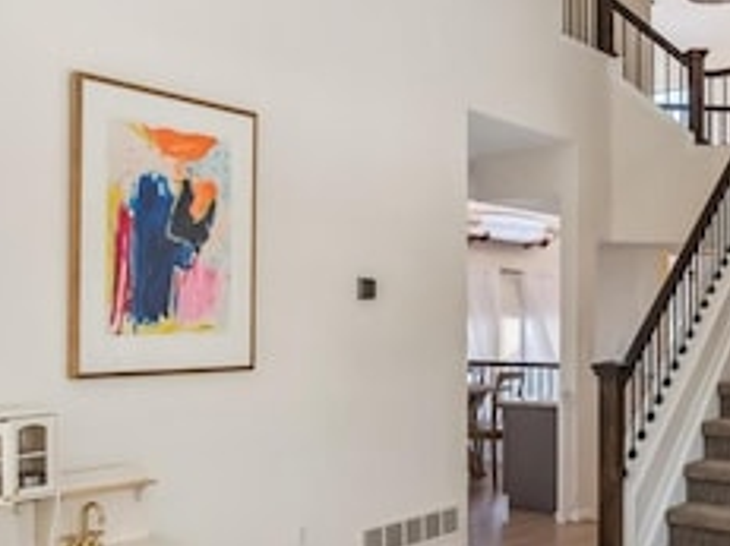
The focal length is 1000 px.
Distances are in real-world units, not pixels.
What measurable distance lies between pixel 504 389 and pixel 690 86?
3616mm

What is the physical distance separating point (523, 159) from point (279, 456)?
10.1 ft

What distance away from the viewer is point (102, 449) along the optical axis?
388 centimetres

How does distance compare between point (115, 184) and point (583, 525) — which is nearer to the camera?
point (115, 184)

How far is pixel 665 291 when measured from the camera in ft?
17.6

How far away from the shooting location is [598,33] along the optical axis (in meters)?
6.98

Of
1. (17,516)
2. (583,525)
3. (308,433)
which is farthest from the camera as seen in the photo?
(583,525)

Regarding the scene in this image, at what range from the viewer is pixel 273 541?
4.53 metres

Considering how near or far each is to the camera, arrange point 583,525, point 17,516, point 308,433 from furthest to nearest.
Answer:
point 583,525 > point 308,433 > point 17,516

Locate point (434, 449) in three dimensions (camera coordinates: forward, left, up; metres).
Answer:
(5.47, -0.40, -0.98)

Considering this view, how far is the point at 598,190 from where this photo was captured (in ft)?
22.3

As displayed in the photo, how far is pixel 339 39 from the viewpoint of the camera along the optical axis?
4.89 metres

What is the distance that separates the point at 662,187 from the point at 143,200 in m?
4.47

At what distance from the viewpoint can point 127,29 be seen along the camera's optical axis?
401 cm

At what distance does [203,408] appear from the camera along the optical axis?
4.25 m

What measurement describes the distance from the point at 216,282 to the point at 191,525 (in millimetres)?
1018

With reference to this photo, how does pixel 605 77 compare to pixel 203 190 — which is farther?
pixel 605 77

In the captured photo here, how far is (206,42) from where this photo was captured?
4299 millimetres

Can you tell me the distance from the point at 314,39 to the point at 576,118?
95.7 inches

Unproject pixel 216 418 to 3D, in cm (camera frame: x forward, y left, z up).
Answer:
(430, 62, -63)

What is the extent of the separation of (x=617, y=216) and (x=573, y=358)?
1.09 meters

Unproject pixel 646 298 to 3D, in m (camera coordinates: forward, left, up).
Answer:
(8.15, -2.37, -0.22)

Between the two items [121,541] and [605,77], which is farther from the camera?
[605,77]
